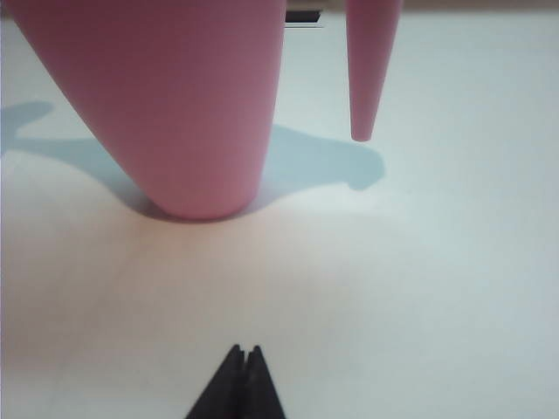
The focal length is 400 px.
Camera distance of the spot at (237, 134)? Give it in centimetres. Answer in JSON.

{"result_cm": 23.5}

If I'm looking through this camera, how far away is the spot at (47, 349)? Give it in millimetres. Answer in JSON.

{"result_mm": 228}

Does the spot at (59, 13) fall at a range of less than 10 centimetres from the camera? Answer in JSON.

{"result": false}

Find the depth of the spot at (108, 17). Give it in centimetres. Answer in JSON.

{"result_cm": 16.7}

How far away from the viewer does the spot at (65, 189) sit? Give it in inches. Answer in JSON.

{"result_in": 13.3}

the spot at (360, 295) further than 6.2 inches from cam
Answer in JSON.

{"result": true}

